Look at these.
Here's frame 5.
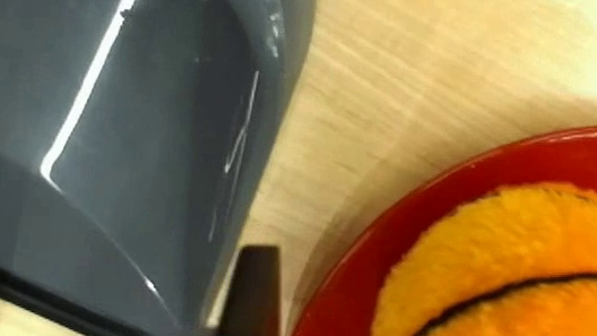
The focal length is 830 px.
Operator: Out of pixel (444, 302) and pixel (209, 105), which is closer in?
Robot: pixel (444, 302)
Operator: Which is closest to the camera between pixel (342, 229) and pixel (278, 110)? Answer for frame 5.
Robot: pixel (278, 110)
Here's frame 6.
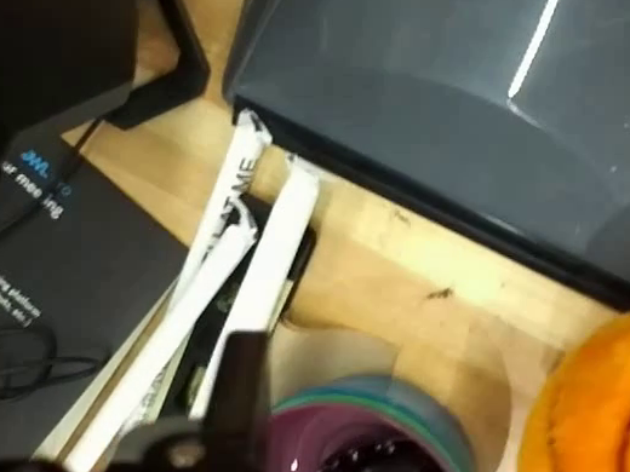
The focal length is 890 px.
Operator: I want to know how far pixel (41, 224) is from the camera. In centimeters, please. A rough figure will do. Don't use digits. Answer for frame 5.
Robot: thirty-three centimetres
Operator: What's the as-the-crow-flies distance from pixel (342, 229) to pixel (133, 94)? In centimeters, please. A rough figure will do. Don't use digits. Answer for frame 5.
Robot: ten centimetres
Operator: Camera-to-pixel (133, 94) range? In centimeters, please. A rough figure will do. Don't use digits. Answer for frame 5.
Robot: thirty-two centimetres
